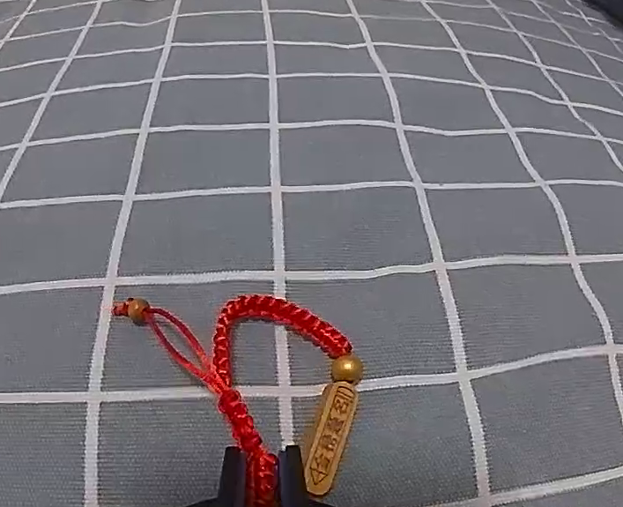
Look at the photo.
> Could you tell me how far apart the spot at pixel 333,294 and the spot at pixel 3,156 really are? Roughly is fine. Write numbers in words.
Fourteen centimetres
> Looking at this photo, what's the depth of the spot at pixel 158,100? Roughly is fine. Write numbers in words.
Twenty-two centimetres
> how far away is the spot at pixel 333,294 from the camera in this shot
Roughly is fine. Write numbers in words.
Sixteen centimetres
